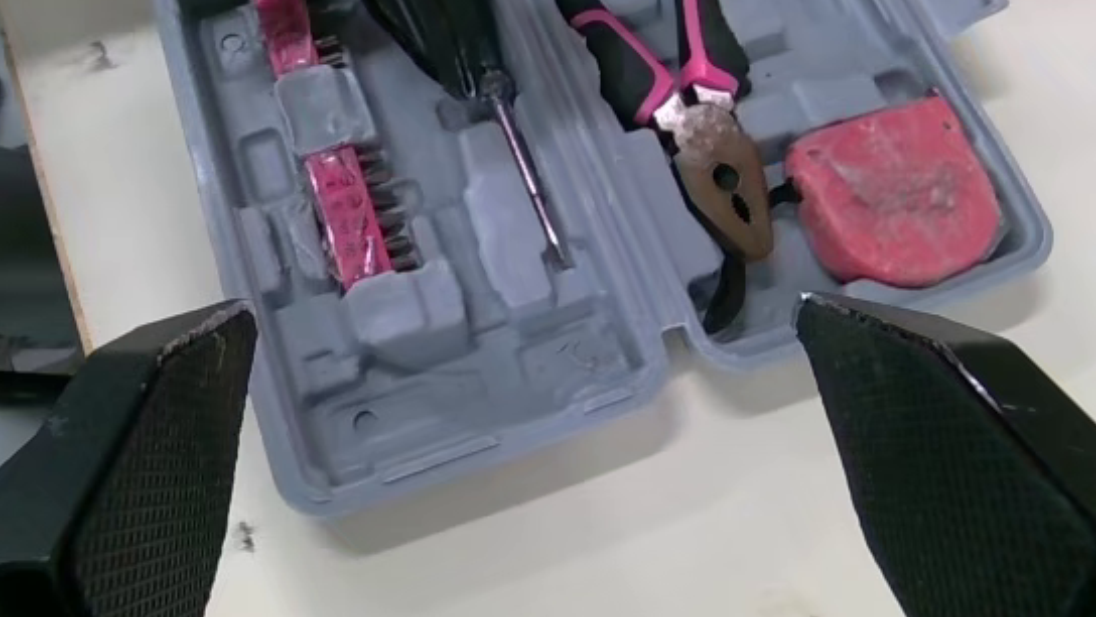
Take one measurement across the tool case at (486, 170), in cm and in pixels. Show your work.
Physical size: about 25.1 cm
Endpoints: (215, 247), (948, 41)
Size in pixels = sqrt((948 - 215)^2 + (247 - 41)^2) = 761 px
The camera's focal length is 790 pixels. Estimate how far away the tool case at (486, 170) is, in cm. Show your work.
Depth = focal length * physical size / size in pixels = 790 * 25.1 / 761 = 26.1 cm
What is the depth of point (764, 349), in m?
0.233
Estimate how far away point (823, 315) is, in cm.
9.7
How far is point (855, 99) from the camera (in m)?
0.259
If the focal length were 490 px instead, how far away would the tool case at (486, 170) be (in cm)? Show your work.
Depth = focal length * physical size / size in pixels = 490 * 25.1 / 761 = 16.2 cm
